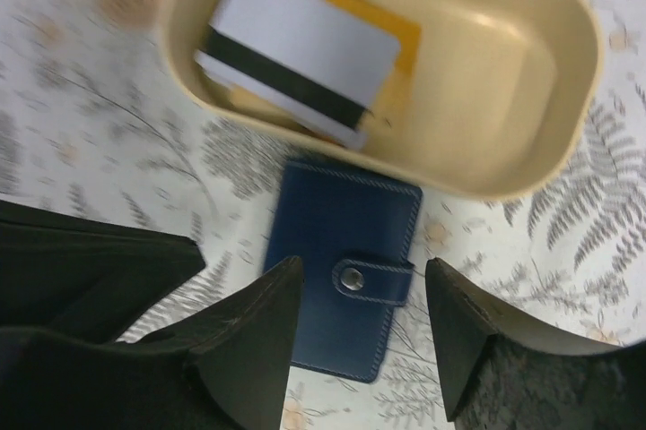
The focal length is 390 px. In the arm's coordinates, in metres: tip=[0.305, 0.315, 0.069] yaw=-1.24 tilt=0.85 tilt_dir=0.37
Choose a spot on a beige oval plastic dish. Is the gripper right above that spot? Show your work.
Beige oval plastic dish: pixel (538, 108)
Going straight down, the gripper lands at: (368, 253)
Gap right in the picture ≈ 0.089 m
Gap up in the picture ≈ 0.074 m
Picture right, in the arm's axes = (cos(yaw), sin(yaw)) = (cos(-1.24), sin(-1.24)) = (0.325, -0.946)
Picture up, in the arm's axes = (-sin(yaw), cos(yaw)) = (0.946, 0.325)
Move = gap right × picture right + gap up × picture up = 0.089 × (0.325, -0.946) + 0.074 × (0.946, 0.325) = (0.099, -0.060) m
Target = tip + move = (0.305, 0.315) + (0.099, -0.060) = (0.404, 0.255) m
Length of the move = √(0.099² + (-0.060)²) = 0.116 m
Lined up (within 0.02 m)? 0.116 ≥ 0.02, so no
